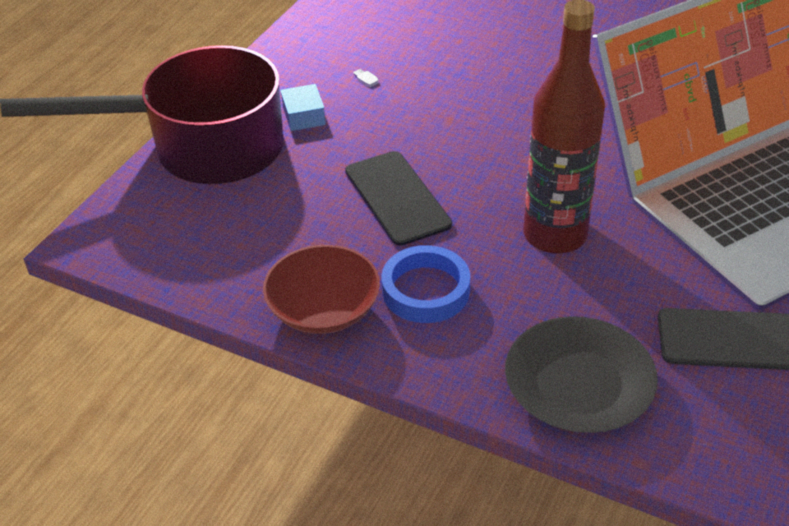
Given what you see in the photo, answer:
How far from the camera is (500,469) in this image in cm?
196.4

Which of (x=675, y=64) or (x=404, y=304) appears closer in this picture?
(x=404, y=304)

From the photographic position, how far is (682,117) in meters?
1.33

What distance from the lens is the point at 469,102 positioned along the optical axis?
147.9 centimetres

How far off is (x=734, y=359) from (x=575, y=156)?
0.881 feet

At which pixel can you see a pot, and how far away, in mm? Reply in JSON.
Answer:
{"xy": [197, 99], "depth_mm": 1462}

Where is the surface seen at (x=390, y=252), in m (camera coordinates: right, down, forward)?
(-0.004, -0.012, 1.269)

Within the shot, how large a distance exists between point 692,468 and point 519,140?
532mm

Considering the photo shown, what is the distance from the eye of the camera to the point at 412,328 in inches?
46.53

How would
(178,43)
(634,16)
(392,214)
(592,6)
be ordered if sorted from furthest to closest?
(178,43)
(634,16)
(392,214)
(592,6)

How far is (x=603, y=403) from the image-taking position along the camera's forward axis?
1097 mm

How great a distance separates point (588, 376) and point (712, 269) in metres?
0.22

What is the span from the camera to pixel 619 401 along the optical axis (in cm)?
109.6

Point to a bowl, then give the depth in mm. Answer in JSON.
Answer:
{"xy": [321, 288], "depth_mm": 1223}

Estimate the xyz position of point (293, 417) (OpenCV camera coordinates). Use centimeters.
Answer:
(-19.1, 29.2, 206.1)

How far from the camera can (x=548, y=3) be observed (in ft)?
5.44

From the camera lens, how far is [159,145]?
1.36 metres

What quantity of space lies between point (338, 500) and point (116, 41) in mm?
1649

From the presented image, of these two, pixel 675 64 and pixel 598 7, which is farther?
pixel 598 7
